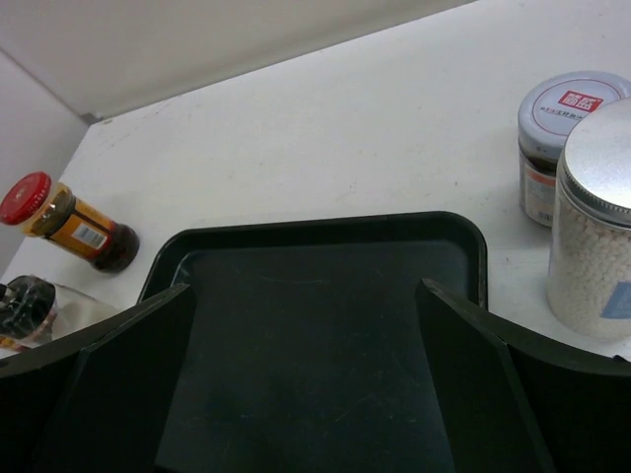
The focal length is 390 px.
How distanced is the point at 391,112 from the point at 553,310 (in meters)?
0.26

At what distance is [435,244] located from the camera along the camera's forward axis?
0.32 meters

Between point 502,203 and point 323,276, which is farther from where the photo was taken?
point 323,276

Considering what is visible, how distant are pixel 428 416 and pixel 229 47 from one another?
58.5cm

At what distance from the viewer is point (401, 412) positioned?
270mm

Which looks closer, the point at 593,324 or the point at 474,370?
the point at 474,370

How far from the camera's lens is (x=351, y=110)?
1.491ft

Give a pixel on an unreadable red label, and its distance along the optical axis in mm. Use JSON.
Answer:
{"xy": [572, 99], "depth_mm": 228}

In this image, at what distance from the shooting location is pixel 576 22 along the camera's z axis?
38.2cm

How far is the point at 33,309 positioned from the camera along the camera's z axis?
34.4 cm

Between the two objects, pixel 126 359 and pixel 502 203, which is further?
pixel 502 203

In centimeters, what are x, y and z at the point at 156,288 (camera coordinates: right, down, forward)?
(-17.5, 5.3, 42.0)

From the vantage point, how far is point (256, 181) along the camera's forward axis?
46.1 cm

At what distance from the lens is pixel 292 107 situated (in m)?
0.51

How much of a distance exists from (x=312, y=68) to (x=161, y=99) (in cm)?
34.8

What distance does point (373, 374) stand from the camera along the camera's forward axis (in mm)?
292

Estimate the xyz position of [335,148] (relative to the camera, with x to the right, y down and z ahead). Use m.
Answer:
(0.021, -0.102, 0.433)

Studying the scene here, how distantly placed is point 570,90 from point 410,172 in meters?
0.16
